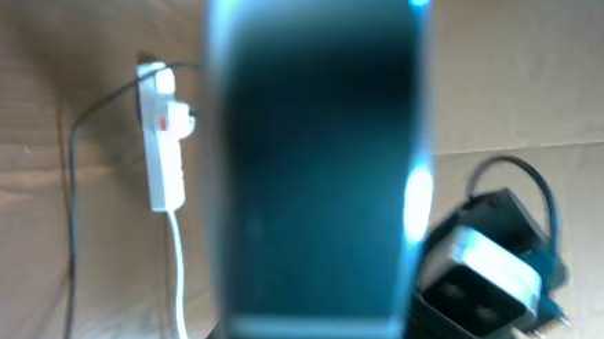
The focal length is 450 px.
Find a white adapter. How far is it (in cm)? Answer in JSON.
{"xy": [167, 120], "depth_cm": 58.8}
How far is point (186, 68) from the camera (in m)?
0.770
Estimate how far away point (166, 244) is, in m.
0.647
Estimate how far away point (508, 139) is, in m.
0.905
